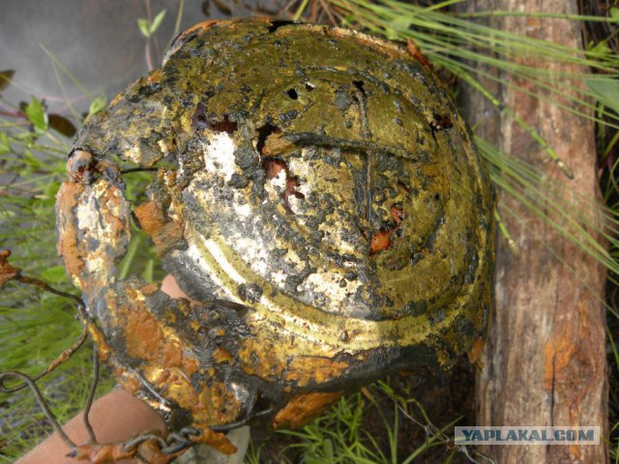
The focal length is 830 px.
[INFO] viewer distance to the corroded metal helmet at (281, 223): 51.2 cm.
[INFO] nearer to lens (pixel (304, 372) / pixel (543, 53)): Pixel (304, 372).
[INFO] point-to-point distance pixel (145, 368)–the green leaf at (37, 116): 33.0 cm.
